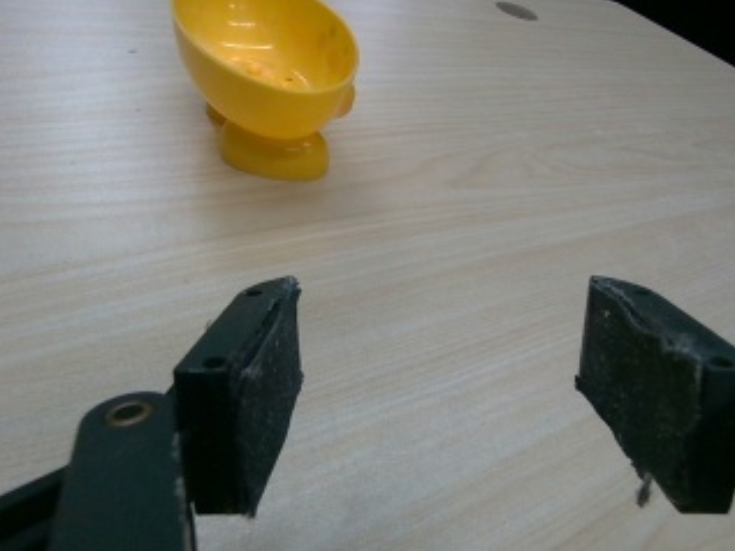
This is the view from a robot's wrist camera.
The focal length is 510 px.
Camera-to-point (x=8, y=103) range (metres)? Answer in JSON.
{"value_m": 0.235}
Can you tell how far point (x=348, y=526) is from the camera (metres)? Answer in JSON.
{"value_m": 0.135}
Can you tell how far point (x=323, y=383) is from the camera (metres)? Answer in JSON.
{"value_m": 0.165}
